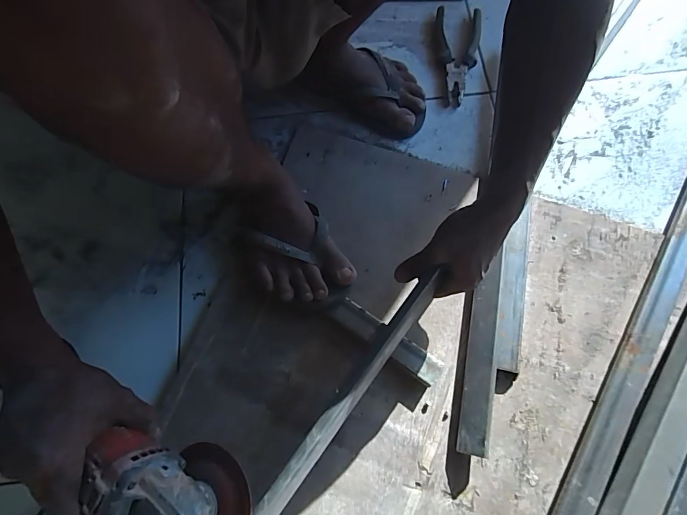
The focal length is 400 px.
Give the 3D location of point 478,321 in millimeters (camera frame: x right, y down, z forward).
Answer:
(172, 82, 515)

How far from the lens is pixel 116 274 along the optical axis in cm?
57.5

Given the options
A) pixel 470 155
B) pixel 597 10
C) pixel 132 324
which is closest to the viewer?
pixel 597 10

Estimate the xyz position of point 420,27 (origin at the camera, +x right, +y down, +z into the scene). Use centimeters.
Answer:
(13.4, -40.3, 69.9)

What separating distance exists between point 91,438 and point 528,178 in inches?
17.90

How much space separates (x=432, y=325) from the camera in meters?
0.53

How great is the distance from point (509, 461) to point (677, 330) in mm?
274

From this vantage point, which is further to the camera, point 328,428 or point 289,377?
point 289,377

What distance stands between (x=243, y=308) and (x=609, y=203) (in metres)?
0.55

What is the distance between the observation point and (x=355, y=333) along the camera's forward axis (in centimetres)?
51.7

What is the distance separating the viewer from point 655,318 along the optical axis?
513 mm

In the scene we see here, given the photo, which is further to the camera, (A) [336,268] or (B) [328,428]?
(A) [336,268]

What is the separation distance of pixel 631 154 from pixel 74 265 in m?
0.85

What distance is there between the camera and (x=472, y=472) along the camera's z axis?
1.566 ft

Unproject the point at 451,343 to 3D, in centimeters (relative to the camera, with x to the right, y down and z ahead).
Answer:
(14.0, 11.3, 52.4)

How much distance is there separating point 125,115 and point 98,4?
5.1 cm

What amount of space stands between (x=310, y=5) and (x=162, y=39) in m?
0.30

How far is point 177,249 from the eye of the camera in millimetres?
582

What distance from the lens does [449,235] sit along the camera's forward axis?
42.2cm

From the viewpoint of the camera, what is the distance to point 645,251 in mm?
563

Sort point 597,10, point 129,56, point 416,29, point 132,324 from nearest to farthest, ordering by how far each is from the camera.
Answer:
point 129,56, point 597,10, point 132,324, point 416,29

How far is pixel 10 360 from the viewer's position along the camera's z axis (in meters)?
0.32

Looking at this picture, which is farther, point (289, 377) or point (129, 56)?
point (289, 377)
